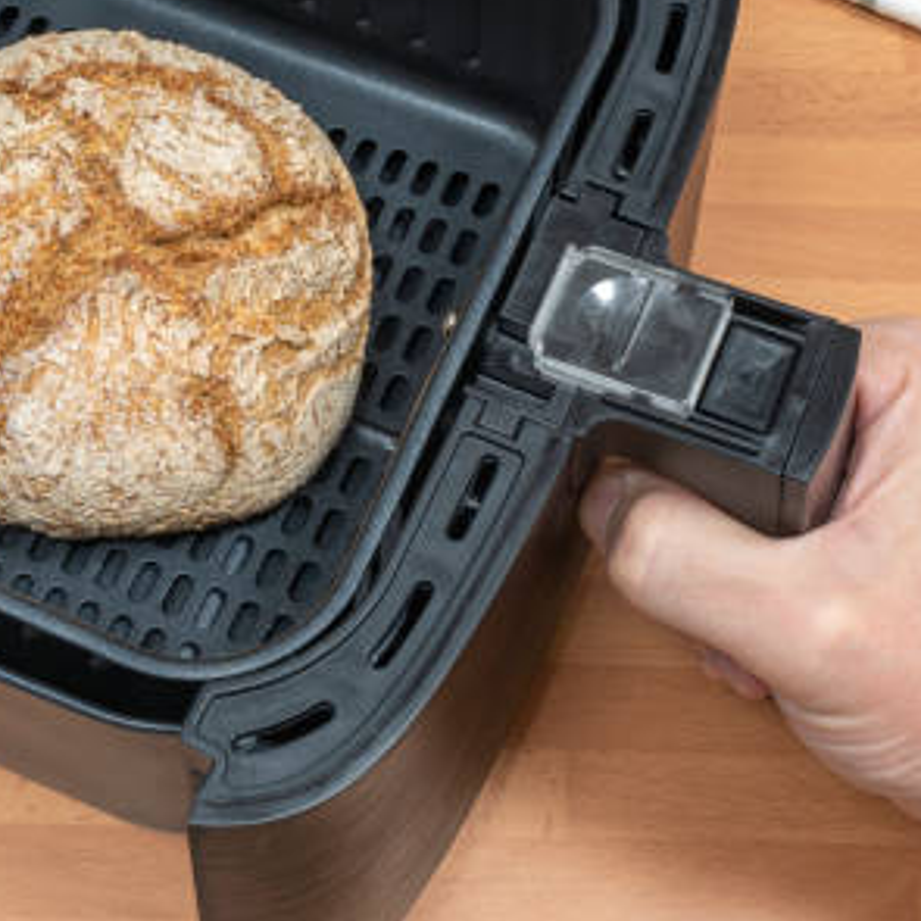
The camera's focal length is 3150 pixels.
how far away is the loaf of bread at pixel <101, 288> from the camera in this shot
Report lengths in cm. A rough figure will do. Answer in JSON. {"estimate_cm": 95}
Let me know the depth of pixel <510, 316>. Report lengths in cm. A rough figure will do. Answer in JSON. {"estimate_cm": 89}
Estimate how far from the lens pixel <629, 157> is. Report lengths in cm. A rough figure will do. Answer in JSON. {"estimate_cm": 92}
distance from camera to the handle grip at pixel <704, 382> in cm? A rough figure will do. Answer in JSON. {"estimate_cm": 87}
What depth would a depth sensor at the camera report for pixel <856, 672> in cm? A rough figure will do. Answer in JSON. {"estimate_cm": 91}
